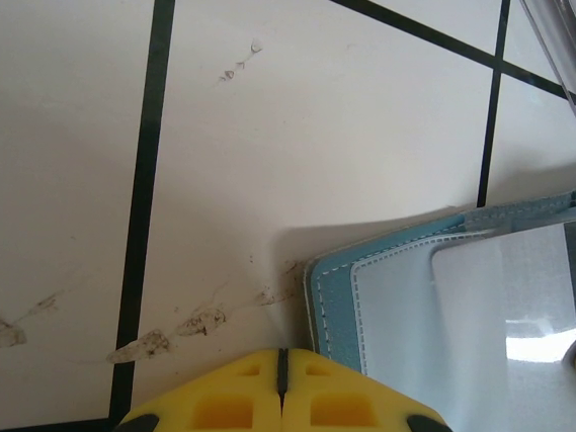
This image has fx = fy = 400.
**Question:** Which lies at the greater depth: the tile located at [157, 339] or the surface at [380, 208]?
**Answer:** The surface at [380, 208]

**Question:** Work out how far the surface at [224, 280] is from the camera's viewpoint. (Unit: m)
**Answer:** 0.087 metres

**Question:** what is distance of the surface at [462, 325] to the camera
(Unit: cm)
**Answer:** 11.0 centimetres

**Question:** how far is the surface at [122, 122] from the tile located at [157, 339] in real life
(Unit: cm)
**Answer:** 4.4 centimetres

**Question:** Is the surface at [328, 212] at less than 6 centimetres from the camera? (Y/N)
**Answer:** N

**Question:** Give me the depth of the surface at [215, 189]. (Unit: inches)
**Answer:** 3.4 inches

